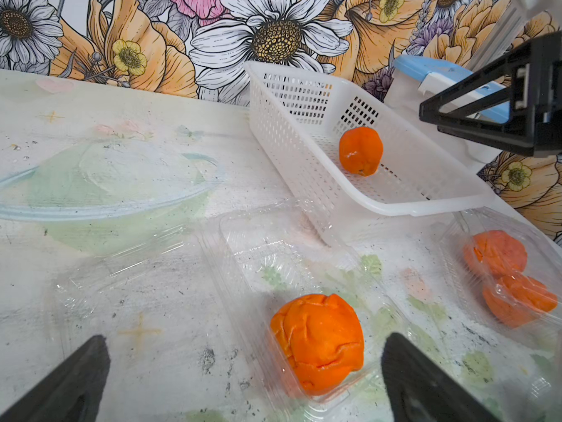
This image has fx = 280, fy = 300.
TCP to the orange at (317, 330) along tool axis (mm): 77
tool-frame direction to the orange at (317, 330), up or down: down
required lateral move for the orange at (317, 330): right
